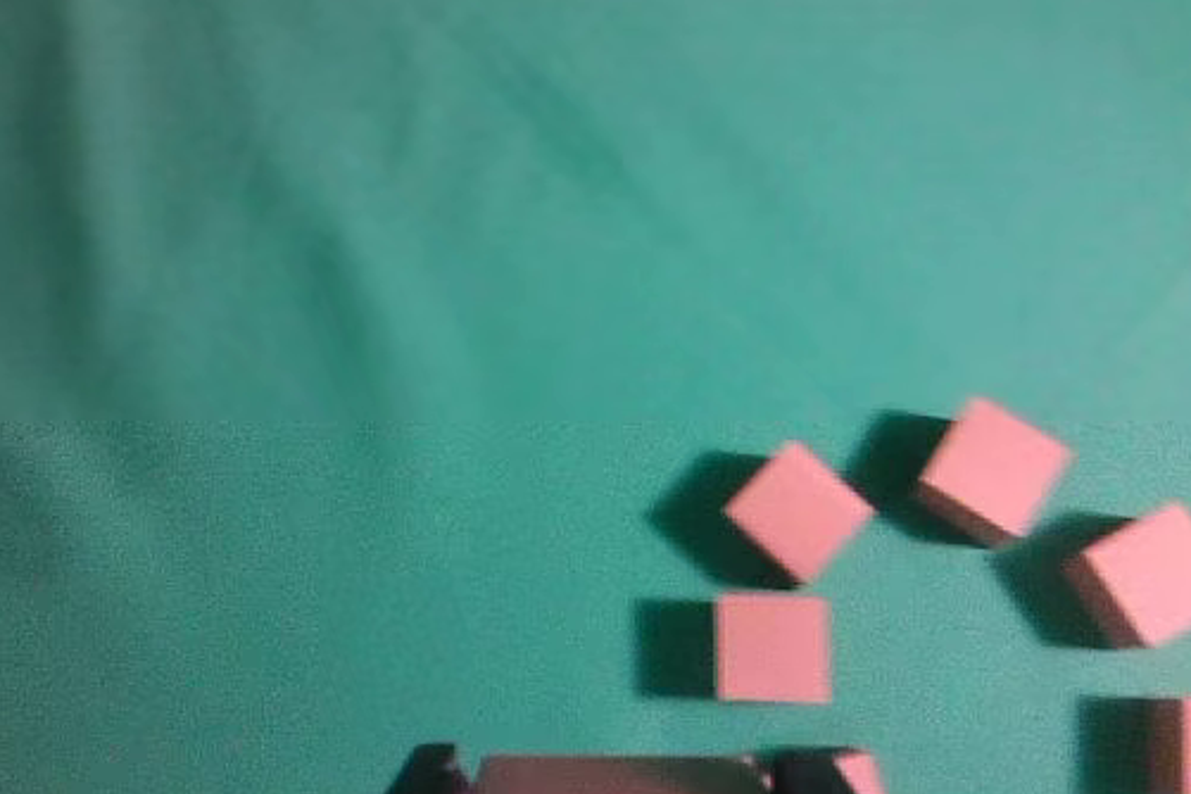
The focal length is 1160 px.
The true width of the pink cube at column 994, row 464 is 3.2 cm.
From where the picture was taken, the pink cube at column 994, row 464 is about 33.9 cm away.
